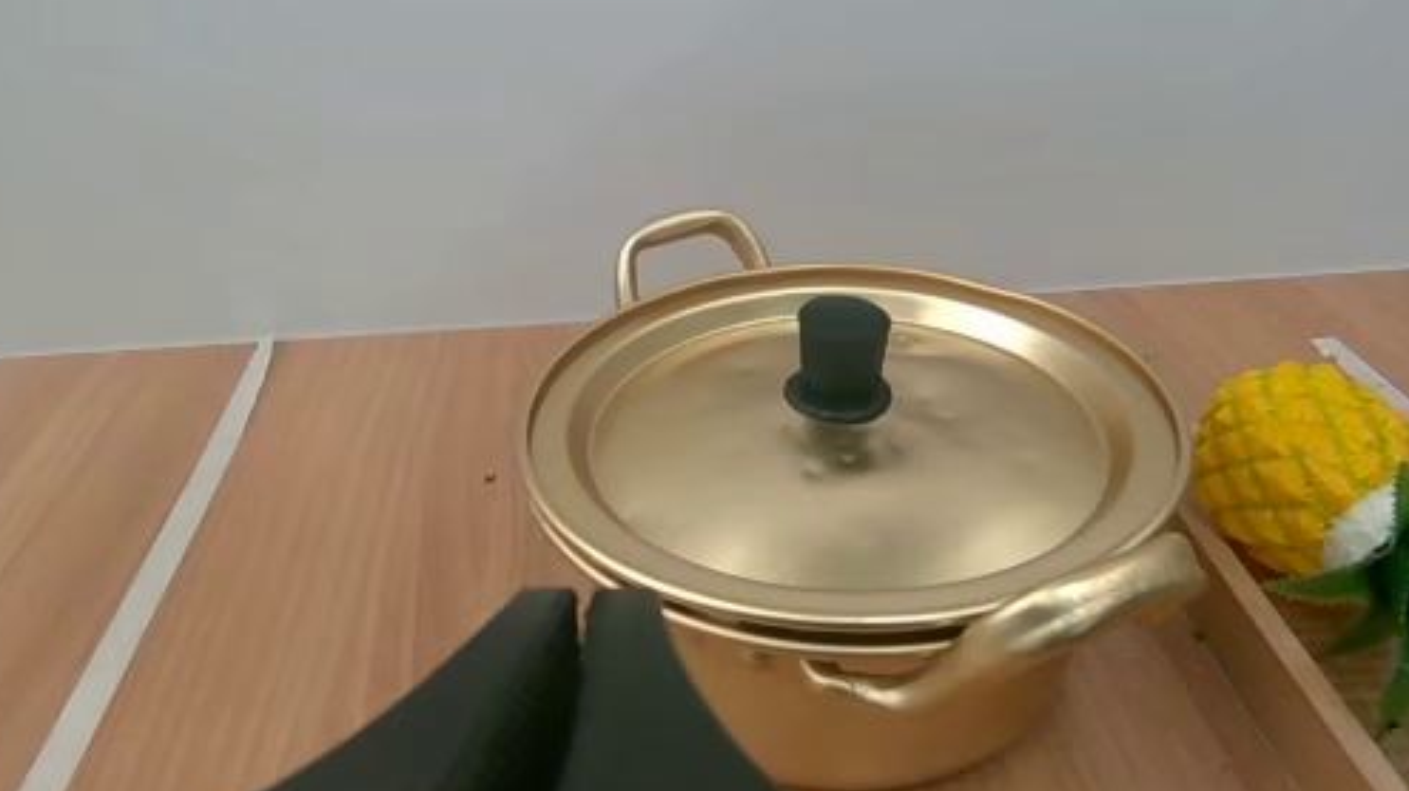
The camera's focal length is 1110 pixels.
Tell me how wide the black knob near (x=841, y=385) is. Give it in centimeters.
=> Measured across, the black knob near (x=841, y=385) comes to 2.0 cm.
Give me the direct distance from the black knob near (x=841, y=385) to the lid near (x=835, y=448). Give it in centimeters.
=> A straight line from the black knob near (x=841, y=385) to the lid near (x=835, y=448) would be 1.7 cm long.
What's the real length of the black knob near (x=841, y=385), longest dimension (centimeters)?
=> Measured end to end, the black knob near (x=841, y=385) is approximately 3.1 cm.
